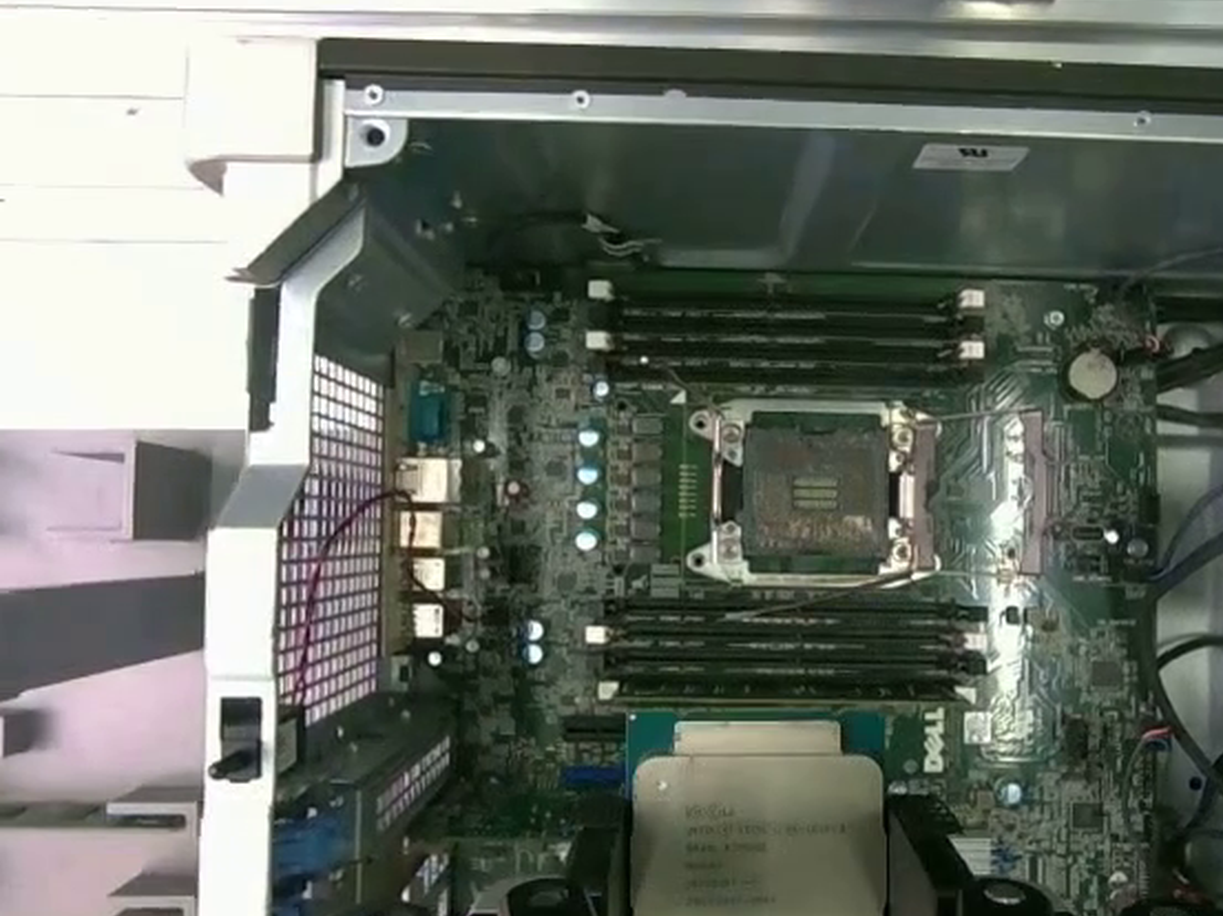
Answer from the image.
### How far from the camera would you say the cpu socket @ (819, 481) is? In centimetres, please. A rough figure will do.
approx. 36 cm

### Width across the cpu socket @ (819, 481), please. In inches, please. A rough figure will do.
approx. 3 in

